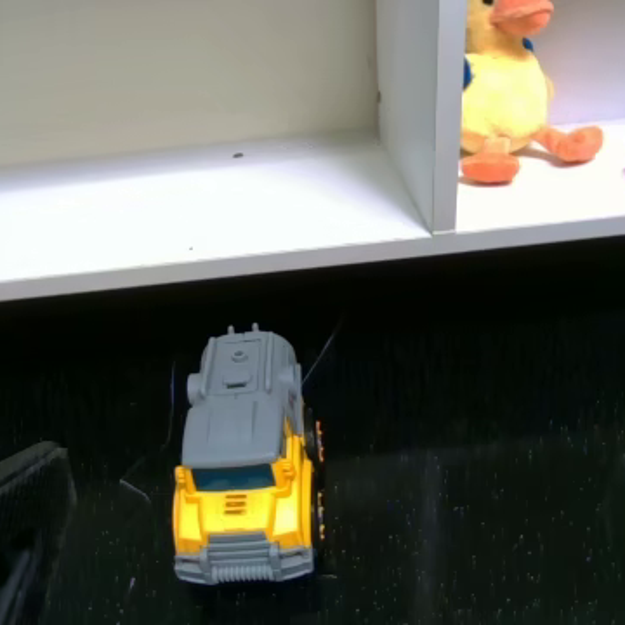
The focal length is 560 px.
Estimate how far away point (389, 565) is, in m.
0.249
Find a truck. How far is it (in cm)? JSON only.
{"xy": [250, 502], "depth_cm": 22.6}
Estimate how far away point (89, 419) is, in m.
0.344
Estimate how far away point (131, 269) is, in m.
0.302
